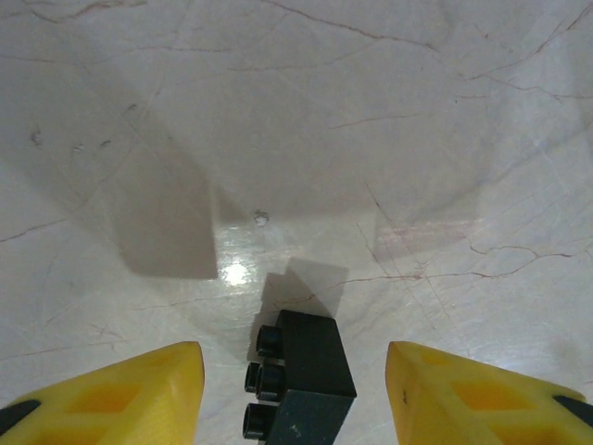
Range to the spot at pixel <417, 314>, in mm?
Close to 123 mm.
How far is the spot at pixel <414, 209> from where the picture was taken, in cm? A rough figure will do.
Approximately 11 cm.
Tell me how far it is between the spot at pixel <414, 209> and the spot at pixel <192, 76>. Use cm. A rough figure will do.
Roughly 7 cm.
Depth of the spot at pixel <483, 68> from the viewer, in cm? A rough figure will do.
Approximately 9 cm.
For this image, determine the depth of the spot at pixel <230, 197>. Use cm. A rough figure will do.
Estimated at 10 cm.
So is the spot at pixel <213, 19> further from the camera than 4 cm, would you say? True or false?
True.
